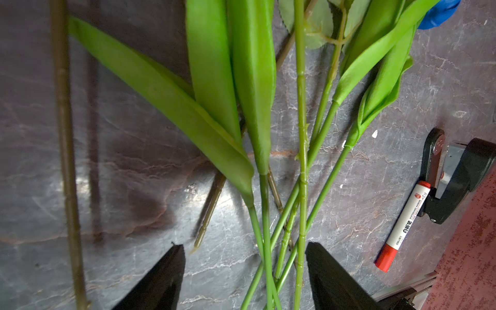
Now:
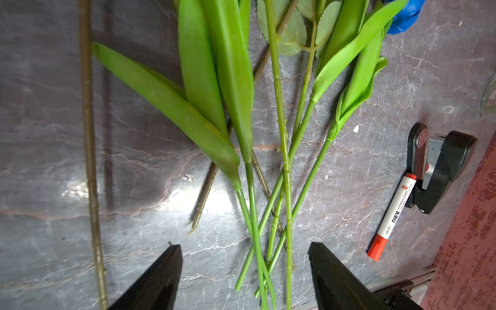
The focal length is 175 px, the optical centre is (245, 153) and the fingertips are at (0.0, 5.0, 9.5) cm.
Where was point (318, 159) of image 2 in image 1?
[335, 167]
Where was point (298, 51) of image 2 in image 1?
[322, 44]
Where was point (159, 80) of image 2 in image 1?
[158, 72]
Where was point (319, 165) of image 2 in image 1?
[336, 174]
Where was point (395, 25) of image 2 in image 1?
[429, 19]
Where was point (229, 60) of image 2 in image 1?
[251, 47]
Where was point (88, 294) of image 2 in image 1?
out of view
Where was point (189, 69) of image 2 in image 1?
[199, 58]
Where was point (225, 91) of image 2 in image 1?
[242, 88]
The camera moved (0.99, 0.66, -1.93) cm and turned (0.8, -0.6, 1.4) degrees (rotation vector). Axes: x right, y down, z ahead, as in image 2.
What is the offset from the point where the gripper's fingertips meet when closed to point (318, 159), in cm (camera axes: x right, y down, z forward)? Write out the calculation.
Same point in image 1: (335, 167)
Lens distortion: small
Without the rotation = (335, 167) rotated by (-0.8, 0.6, -1.4) degrees = (338, 167)
Parallax in x = 338 - 318 = 20 px
Pixels from centre = 338 - 245 = 93 px
Depth = (focal length × move right - pixels from centre × move ahead) / parallax = (175 × 0.99 - 93 × (-1.93)) / 20 = (173.25 - (-179.49)) / 20 = 352.74 / 20 = 17.6 cm
Right of the camera = (x - centre x) × depth / focal length = (318 - 245) × 17.6 / 175 = 7.3 cm
Down from the camera = (y - centre y) × depth / focal length = (159 - 153) × 17.6 / 175 = 0.6 cm
From the fingertips = (right, down, depth) - fingertips = (7.3, 0.6, 17.6) - (0.0, 5.0, 9.5) = (7.3, -4.4, 8.1) cm
Would the fingertips close on that exact spot? no
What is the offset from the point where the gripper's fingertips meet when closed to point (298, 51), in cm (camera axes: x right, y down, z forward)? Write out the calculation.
Same point in image 1: (322, 44)
Lens distortion: small
Without the rotation = (322, 44) rotated by (-0.8, 0.6, -1.4) degrees = (321, 45)
Parallax in x = 321 - 298 = 23 px
Pixels from centre = 321 - 245 = 76 px
Depth = (focal length × move right - pixels from centre × move ahead) / parallax = (175 × 0.99 - 76 × (-1.93)) / 23 = (173.25 - (-146.68)) / 23 = 319.93 / 23 = 13.9 cm
Right of the camera ≈ 4.2 cm
Down from the camera ≈ -7.6 cm
From the fingertips = (right, down, depth) - fingertips = (4.2, -7.6, 13.9) - (0.0, 5.0, 9.5) = (4.2, -12.6, 4.4) cm
Would the fingertips close on that exact spot? no
